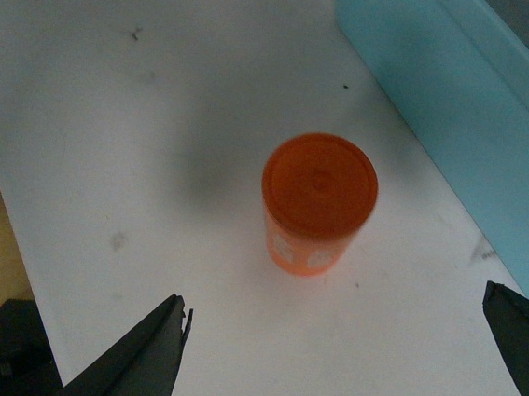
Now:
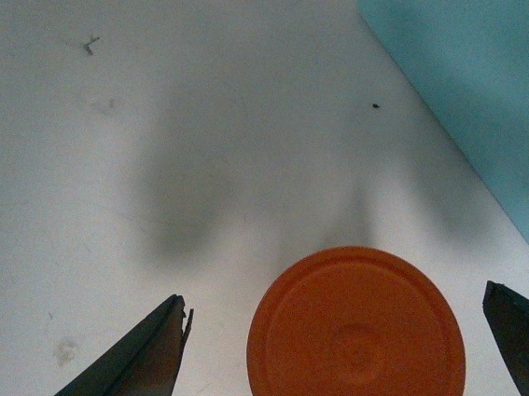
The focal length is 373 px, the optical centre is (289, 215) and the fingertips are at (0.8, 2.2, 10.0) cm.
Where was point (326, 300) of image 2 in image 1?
[307, 158]
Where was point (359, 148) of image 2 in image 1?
[333, 115]
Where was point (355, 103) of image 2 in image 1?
[331, 85]
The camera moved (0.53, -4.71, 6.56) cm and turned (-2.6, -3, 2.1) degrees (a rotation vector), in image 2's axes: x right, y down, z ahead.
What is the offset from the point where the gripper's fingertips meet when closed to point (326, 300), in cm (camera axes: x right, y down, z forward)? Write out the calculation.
Same point in image 1: (307, 158)
Lens distortion: small
With the camera's turn undone = (307, 158) rotated by (2.6, 3, -2.1) degrees = (324, 139)
Shift in y = 139 - 300 = -161 px
Pixels from centre = 139 - 215 = -76 px
Depth = (focal length × move down - pixels from centre × move ahead) / shift = (373 × (-4.71) - (-76) × 6.56) / (-161) = (-1756.83 - (-498.56)) / (-161) = -1258.27 / (-161) = 7.8 cm
Right of the camera = (x - centre x) × depth / focal length = (326 - 289) × 7.8 / 373 = 0.8 cm
Down from the camera = (y - centre y) × depth / focal length = (300 - 215) × 7.8 / 373 = 1.8 cm
From the fingertips = (right, down, depth) - fingertips = (0.8, 1.8, 7.8) - (0.8, 2.2, 10.0) = (0.0, -0.4, -2.2) cm
Would closing now pinch that exact spot? maybe
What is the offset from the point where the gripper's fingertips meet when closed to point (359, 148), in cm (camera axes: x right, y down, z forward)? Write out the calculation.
Same point in image 1: (333, 115)
Lens distortion: small
With the camera's turn undone = (333, 115) rotated by (2.6, 3, -2.1) degrees = (350, 94)
Shift in y = 94 - 148 = -54 px
Pixels from centre = 94 - 215 = -121 px
Depth = (focal length × move down - pixels from centre × move ahead) / shift = (373 × (-4.71) - (-121) × 6.56) / (-54) = (-1756.83 - (-793.76)) / (-54) = -963.07 / (-54) = 17.8 cm
Right of the camera = (x - centre x) × depth / focal length = (359 - 289) × 17.8 / 373 = 3.3 cm
Down from the camera = (y - centre y) × depth / focal length = (148 - 215) × 17.8 / 373 = -3.2 cm
From the fingertips = (right, down, depth) - fingertips = (3.3, -3.2, 17.8) - (0.8, 2.2, 10.0) = (2.5, -5.4, 7.8) cm
Would closing now pinch that exact spot? no
